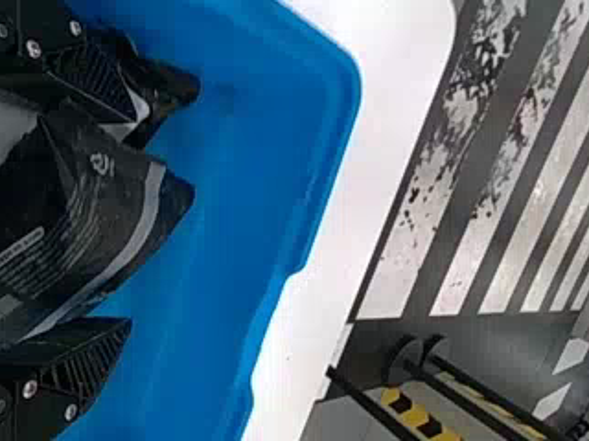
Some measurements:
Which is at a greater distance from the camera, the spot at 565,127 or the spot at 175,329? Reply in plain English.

The spot at 565,127 is more distant.

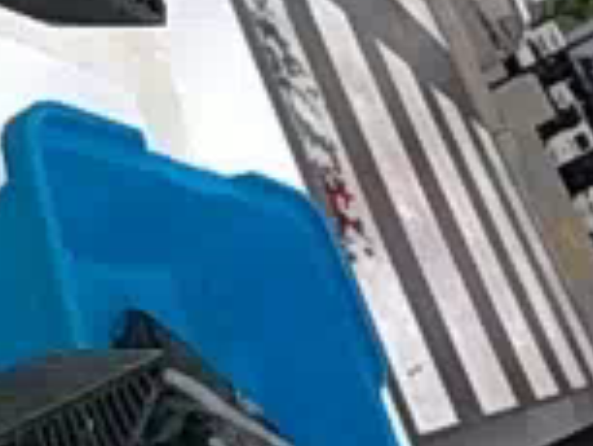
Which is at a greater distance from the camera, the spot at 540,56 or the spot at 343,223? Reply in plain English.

The spot at 540,56 is more distant.

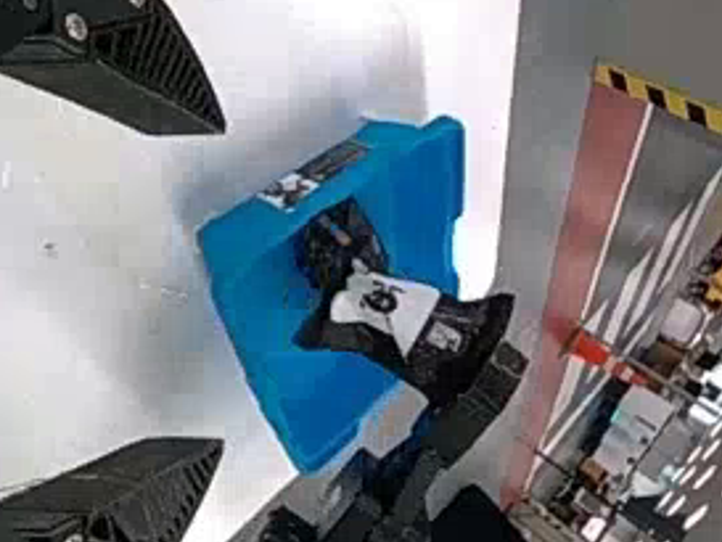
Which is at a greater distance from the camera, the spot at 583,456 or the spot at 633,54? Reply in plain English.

The spot at 583,456 is more distant.

